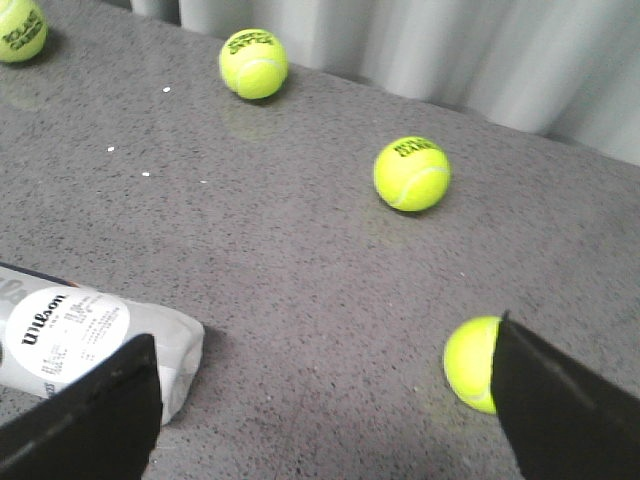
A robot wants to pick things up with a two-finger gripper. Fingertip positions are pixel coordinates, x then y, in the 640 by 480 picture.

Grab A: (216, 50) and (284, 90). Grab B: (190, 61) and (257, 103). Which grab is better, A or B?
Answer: A

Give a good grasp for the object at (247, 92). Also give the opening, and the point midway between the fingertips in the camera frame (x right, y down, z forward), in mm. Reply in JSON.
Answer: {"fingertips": [[209, 65], [297, 70]], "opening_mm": 89, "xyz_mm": [-64, -164, 507]}

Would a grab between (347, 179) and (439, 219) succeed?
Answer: No

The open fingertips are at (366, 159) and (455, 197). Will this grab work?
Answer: Yes

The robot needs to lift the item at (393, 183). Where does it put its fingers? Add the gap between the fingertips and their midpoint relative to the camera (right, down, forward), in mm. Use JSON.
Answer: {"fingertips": [[365, 160], [456, 196]], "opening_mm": 88, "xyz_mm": [85, -46, 448]}

